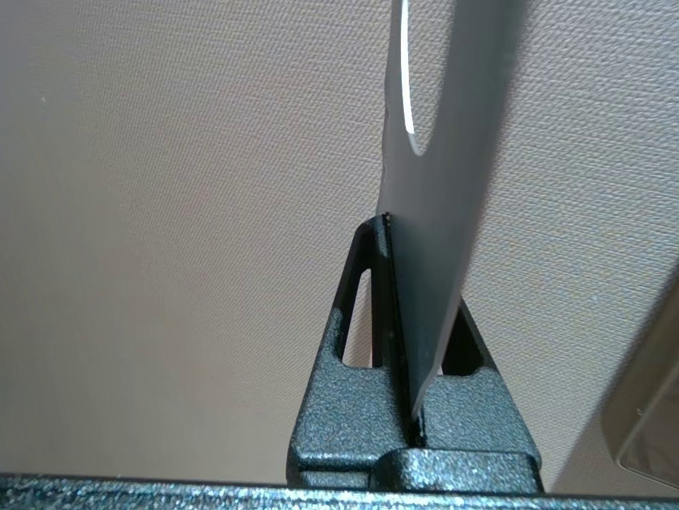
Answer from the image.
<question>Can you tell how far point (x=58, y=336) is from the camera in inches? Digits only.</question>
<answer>14.6</answer>
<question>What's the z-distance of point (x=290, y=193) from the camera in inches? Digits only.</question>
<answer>7.1</answer>
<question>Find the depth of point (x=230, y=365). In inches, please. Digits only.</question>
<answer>10.7</answer>
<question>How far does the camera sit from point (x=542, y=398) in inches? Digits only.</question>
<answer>7.0</answer>
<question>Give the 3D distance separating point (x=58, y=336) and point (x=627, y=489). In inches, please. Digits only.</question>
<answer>15.5</answer>
